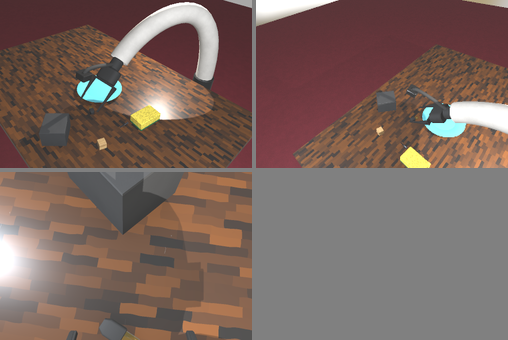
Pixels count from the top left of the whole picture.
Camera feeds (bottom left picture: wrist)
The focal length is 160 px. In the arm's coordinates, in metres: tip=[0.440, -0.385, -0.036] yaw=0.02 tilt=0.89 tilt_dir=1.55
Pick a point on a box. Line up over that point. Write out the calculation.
Box: at (126, 180)
Spot straight below the gripper: (130, 328)
Gap right in the picture ~ -0.005 m
Gap up in the picture ~ 0.105 m
Picture right, in the arm's axes = (cos(yaw), sin(yaw)) = (cos(0.02), sin(0.02)) = (1.000, 0.020)
Picture up, in the arm's axes = (-sin(yaw), cos(yaw)) = (-0.020, 1.000)
Move = gap right * picture right + gap up * picture up = -0.005 * (1.000, 0.020) + 0.105 * (-0.020, 1.000) = (-0.007, 0.105) m
Target = tip + move = (0.440, -0.385) + (-0.007, 0.105) = (0.433, -0.280) m
Length of the move = sqrt((-0.007)**2 + 0.105**2) = 0.105 m
Already lined up (within 0.02 m)? 0.105 >= 0.02, so no
